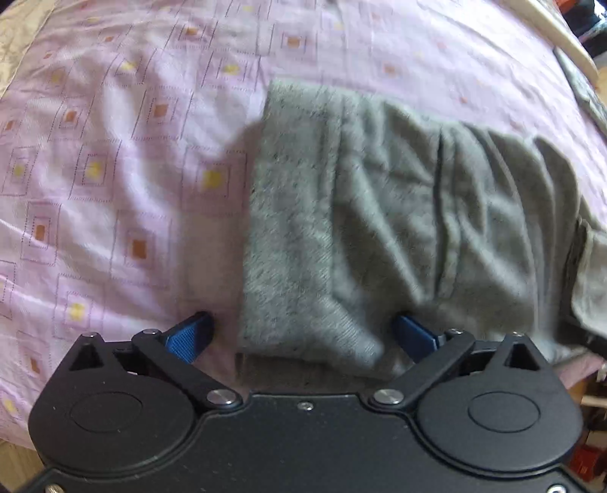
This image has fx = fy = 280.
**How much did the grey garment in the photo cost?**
The photo doesn't show what the garment cost, so I can't tell.

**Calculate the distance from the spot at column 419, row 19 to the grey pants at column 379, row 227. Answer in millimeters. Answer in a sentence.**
Between the spot at column 419, row 19 and the grey pants at column 379, row 227, the distance is 293 mm.

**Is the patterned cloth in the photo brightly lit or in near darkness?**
The patterned cloth is brightly lit.

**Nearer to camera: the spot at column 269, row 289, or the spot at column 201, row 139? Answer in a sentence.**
The spot at column 269, row 289 and the spot at column 201, row 139 differ in depth, and the closer of them is the spot at column 269, row 289.

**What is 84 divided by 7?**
84 divided by 7 is 12.

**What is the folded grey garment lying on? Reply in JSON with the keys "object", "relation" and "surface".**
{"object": "folded grey garment", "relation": "on", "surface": "pink patterned cloth"}

